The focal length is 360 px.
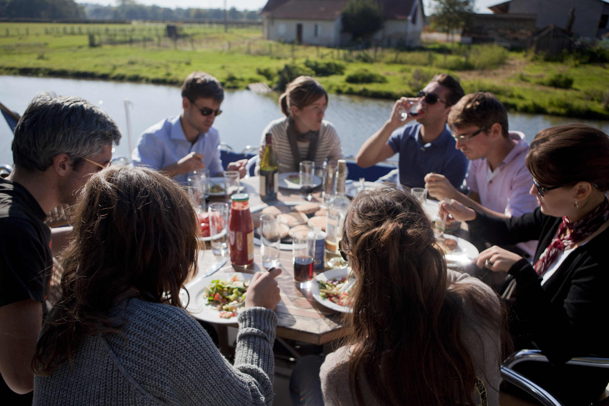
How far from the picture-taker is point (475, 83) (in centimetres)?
2103

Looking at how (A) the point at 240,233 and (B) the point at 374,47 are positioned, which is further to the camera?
(B) the point at 374,47

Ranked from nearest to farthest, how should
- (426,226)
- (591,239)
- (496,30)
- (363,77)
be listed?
(426,226), (591,239), (496,30), (363,77)

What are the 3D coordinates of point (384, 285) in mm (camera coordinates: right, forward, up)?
(214, 958, -220)

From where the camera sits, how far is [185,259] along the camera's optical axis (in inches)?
42.4

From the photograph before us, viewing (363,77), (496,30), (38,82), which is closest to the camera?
(496,30)

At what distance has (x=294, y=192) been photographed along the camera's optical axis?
114 inches

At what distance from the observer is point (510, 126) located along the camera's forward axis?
550 inches

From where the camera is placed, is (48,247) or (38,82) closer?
(48,247)

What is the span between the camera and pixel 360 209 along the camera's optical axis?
1.01m

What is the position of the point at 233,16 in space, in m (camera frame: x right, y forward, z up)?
(-13.44, 67.19, 35.01)

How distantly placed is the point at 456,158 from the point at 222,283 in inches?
95.7

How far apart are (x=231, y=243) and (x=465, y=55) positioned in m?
23.2

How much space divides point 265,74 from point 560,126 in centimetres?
2647

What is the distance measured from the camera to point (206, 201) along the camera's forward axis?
270cm

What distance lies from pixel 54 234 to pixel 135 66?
3044cm

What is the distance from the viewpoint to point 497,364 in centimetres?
105

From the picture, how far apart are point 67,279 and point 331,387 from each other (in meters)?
0.79

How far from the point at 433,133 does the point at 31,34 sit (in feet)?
56.8

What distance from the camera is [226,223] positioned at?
215cm

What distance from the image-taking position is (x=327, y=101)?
11.6ft

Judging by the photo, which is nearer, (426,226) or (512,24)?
(426,226)

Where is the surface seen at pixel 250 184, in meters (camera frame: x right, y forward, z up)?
(-0.45, 3.03, 0.16)
